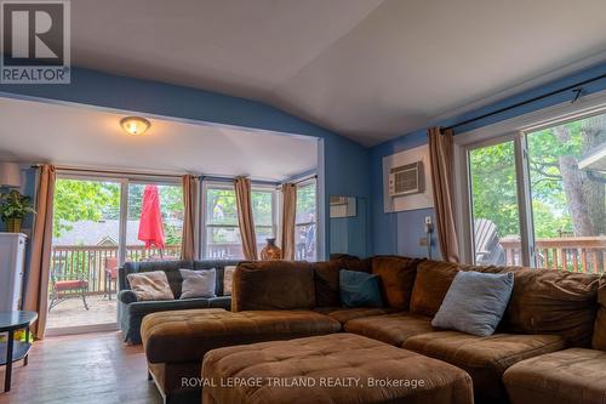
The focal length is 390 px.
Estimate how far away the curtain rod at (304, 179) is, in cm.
566.6
